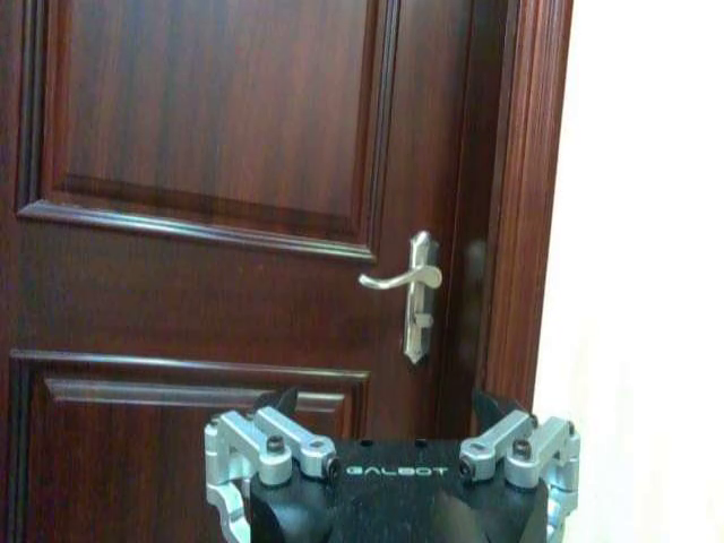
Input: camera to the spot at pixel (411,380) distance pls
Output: 22.4 inches
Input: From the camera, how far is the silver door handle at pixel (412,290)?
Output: 22.0 inches
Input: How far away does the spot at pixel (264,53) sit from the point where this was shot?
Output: 19.6 inches
